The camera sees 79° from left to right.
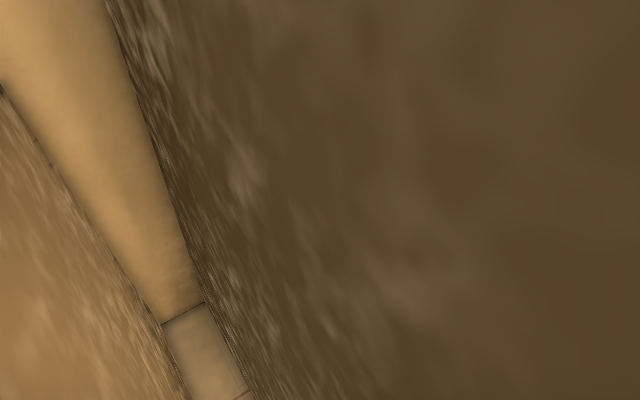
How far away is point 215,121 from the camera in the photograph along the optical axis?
0.25 m

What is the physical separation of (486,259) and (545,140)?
1.39 inches

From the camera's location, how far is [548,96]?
66mm

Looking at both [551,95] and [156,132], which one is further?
[156,132]

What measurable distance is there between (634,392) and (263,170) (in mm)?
172

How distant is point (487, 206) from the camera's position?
0.09 metres

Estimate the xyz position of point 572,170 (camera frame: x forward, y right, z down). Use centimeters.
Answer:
(6.8, 4.4, -0.5)

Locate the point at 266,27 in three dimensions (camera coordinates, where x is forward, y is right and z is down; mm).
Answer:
(142, -20, -63)

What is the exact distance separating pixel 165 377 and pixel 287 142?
2.246 feet

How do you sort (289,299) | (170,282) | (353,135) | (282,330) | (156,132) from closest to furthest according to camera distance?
(353,135), (289,299), (282,330), (156,132), (170,282)

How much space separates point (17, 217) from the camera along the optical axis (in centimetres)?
28.3

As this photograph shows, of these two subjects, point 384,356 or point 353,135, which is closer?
point 353,135

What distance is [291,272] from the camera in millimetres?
244

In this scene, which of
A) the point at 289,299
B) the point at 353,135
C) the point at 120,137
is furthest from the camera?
the point at 120,137

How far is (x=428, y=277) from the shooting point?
0.387ft

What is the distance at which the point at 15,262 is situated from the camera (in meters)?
0.24

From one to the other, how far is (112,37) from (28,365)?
431 mm

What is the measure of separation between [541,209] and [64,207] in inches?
21.92

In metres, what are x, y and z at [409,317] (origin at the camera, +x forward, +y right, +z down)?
(0.138, 0.032, 0.042)

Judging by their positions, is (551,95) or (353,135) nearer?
(551,95)

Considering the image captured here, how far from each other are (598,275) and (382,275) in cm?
7.8

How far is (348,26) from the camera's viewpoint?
103 millimetres

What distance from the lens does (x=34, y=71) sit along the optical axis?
0.47 metres
